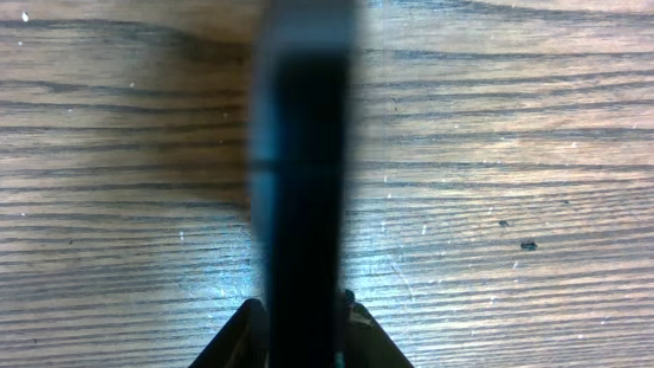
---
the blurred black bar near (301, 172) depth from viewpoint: 10 centimetres
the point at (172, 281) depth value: 11 centimetres
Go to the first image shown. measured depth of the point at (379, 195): 11 centimetres
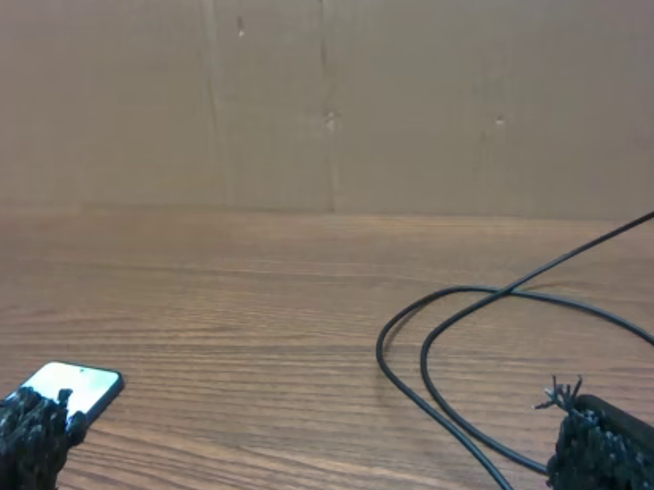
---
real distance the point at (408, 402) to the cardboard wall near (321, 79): 38 centimetres
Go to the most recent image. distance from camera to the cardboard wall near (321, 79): 59 centimetres
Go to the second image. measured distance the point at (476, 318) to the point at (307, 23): 37 centimetres
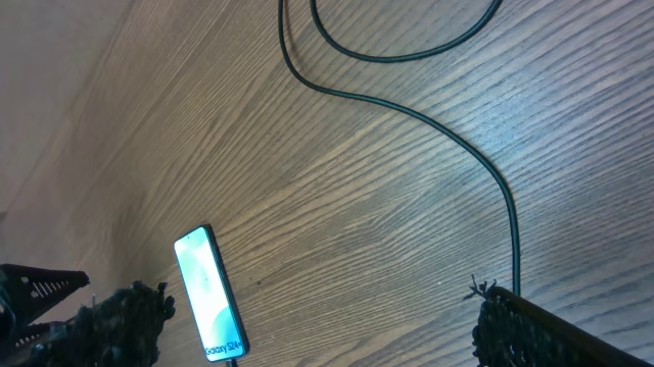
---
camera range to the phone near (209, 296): 40 centimetres
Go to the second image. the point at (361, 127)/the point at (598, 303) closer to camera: the point at (598, 303)
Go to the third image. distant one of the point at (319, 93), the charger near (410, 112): the point at (319, 93)
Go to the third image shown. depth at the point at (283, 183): 34 centimetres
